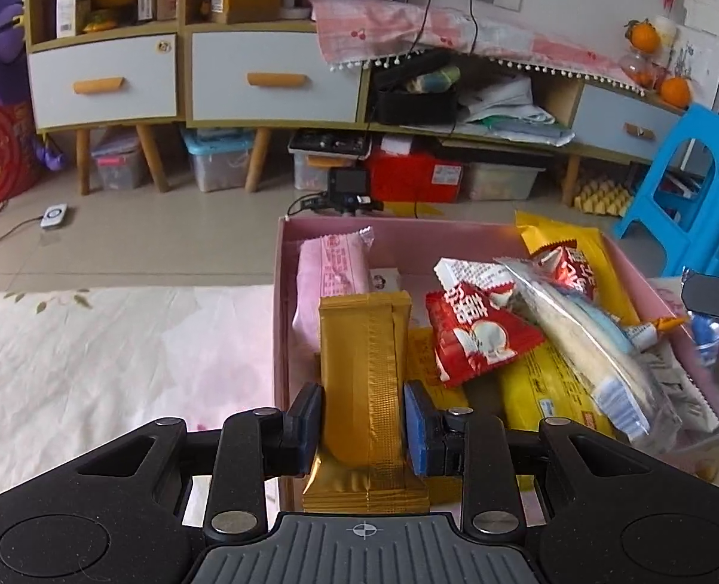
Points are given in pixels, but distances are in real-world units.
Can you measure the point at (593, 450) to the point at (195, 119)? 98.1 cm
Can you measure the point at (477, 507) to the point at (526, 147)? 110.7 cm
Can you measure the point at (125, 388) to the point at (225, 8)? 81.8 cm
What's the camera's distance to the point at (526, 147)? 101.9 cm
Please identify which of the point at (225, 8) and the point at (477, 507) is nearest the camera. the point at (477, 507)
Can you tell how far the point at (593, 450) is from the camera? 8.0 cm
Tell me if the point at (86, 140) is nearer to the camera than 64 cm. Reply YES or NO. NO
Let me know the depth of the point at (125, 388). 21.7 cm
